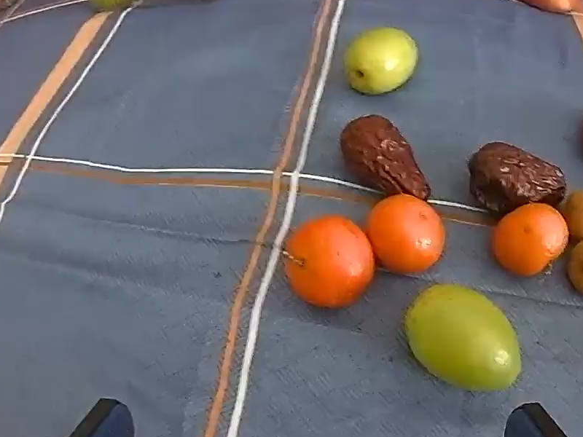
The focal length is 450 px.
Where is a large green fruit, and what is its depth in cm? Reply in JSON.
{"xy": [459, 336], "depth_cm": 16.4}
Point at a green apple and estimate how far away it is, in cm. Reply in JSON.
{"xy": [382, 56], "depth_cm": 23.5}
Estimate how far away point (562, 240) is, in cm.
18.0
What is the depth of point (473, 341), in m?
0.163
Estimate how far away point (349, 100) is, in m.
0.258
